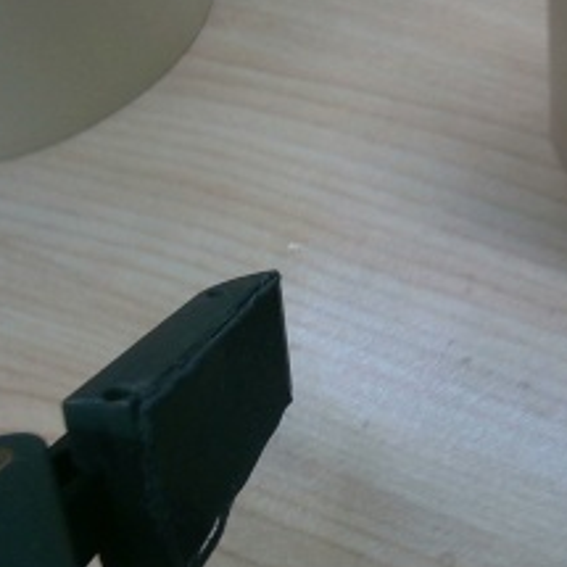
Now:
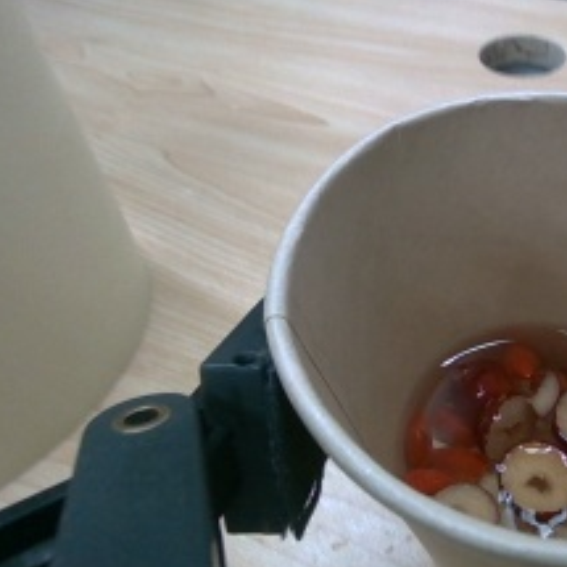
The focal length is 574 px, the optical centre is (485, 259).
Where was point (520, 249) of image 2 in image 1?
out of view
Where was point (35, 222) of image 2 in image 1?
out of view
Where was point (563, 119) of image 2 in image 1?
out of view
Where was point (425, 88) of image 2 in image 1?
out of view
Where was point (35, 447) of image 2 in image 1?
[141, 74]
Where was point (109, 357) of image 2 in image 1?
[191, 1]
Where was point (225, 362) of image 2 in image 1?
on the gripper
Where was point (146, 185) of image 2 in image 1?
out of view
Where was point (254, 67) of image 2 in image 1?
out of view
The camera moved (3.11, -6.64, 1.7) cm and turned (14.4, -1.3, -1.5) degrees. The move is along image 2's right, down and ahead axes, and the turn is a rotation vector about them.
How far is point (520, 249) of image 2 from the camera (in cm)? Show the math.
Match in image 1: out of view, so can't triangulate
Estimated depth ≈ 13.1 cm
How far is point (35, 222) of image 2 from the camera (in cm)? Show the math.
Match in image 1: out of view, so can't triangulate
Estimated depth ≈ 14.7 cm
